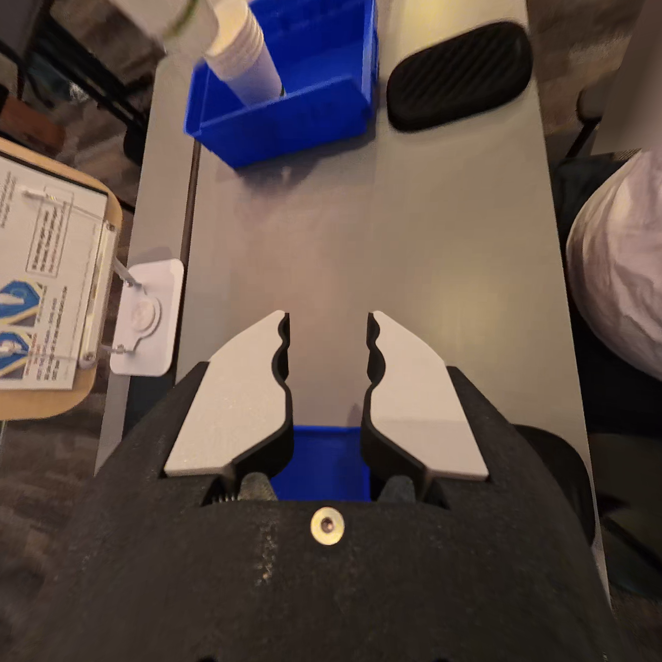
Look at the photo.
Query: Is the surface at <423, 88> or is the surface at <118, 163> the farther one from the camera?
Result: The surface at <118, 163>
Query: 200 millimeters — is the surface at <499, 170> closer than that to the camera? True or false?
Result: False
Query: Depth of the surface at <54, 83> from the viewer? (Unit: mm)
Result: Around 2181 millimeters
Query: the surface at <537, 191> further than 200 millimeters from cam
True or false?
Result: True
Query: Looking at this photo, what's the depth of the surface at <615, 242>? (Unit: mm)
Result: Around 311 millimeters
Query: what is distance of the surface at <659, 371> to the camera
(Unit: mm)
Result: Around 348 millimeters
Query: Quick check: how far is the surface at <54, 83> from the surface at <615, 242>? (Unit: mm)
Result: Around 3620 millimeters
